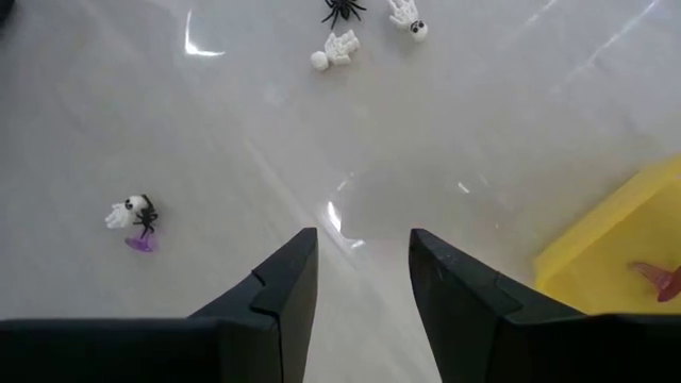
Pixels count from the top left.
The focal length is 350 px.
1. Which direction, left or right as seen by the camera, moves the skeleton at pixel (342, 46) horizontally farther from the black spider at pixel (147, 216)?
right
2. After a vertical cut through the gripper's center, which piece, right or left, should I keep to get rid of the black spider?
right
